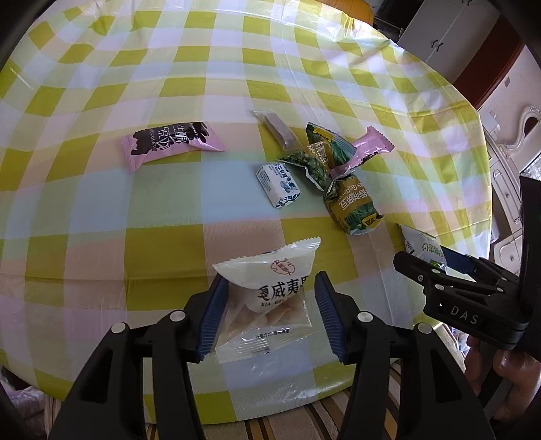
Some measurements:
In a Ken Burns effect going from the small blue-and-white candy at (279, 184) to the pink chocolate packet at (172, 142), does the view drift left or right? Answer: Left.
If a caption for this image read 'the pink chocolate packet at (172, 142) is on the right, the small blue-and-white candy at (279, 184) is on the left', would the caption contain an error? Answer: Yes.
